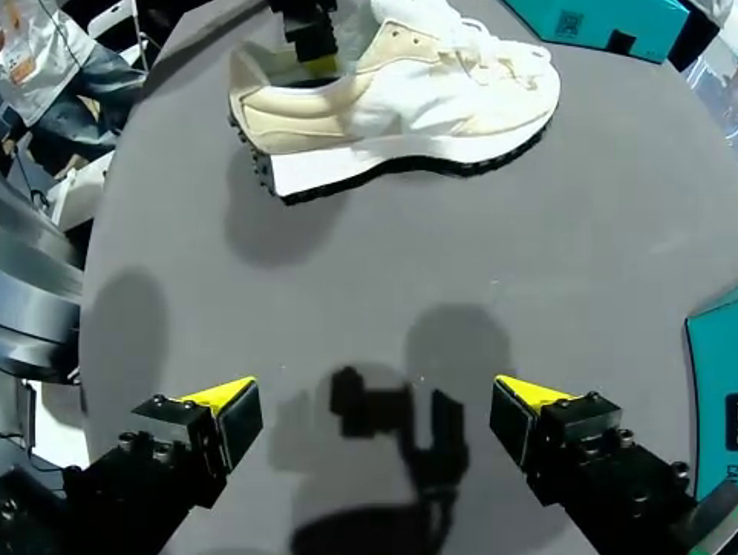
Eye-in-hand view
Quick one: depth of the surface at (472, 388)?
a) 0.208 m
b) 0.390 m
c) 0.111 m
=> a
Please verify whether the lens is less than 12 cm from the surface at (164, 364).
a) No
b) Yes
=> a
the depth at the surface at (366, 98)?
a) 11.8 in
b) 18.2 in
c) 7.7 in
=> c
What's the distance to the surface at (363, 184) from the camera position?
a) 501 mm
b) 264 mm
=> b
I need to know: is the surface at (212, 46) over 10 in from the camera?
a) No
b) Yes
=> b
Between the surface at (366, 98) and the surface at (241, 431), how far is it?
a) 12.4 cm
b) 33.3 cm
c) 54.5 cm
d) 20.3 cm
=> d
